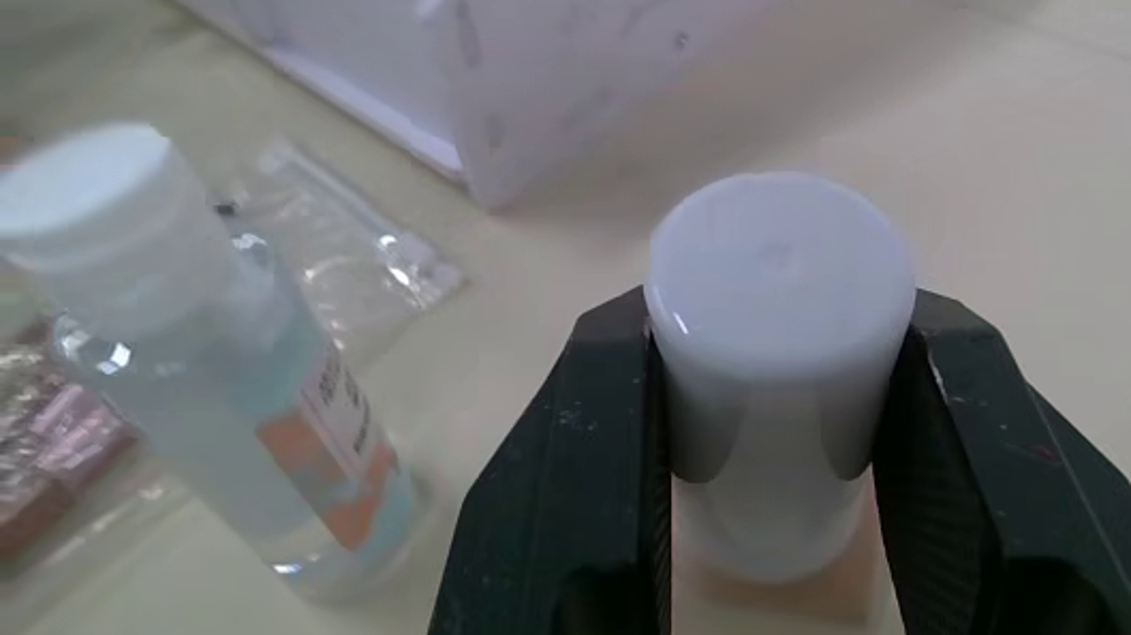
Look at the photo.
Input: What would you say the width of the smooth cap near (779,302) is, in cm?
Output: 2.2 cm.
Input: What's the camera's distance to the smooth cap near (779,302), in cm?
Output: 7.7 cm.
